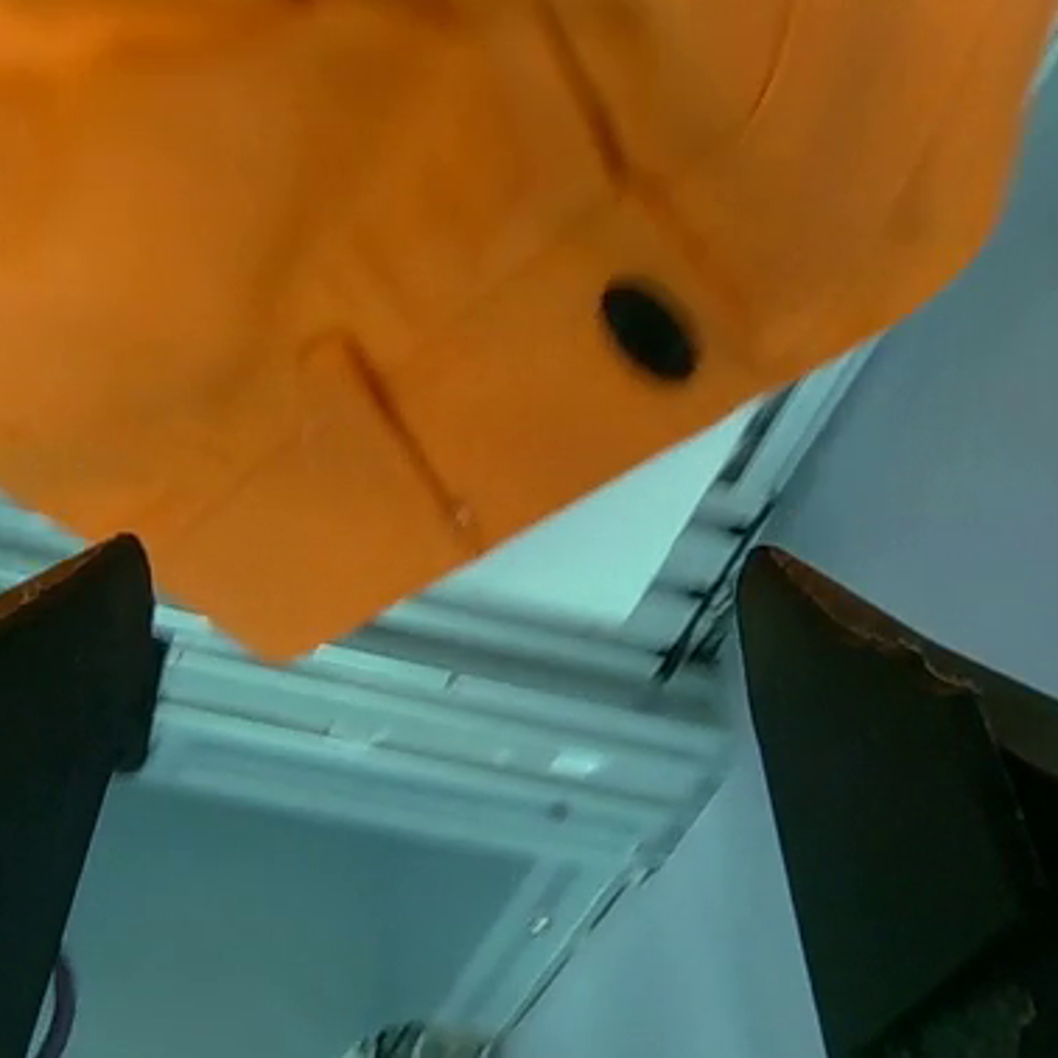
### Horizontally in the photo, is the path from the cloth @ 292,90 to the black button to the right or to the left?
Right.

### vertically in the picture, does the black button go down or up to reach the cloth @ 292,90?
Up.

### Quick check: is the black button more than 2.4 centimetres wide? Answer yes or no.
No.

